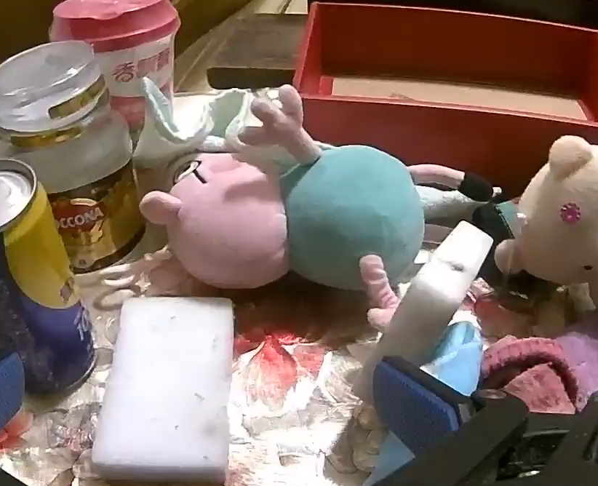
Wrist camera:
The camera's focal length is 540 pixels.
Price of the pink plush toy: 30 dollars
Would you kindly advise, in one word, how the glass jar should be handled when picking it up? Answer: Carefully
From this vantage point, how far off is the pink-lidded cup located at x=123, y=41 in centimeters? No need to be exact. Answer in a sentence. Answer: I'd estimate 28 cm.
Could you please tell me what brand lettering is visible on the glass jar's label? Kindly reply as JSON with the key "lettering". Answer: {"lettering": "CCONA"}
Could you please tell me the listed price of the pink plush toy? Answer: 30 dollars
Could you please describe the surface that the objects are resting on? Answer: The objects are resting on a surface with a pale covering patterned with red flowers.
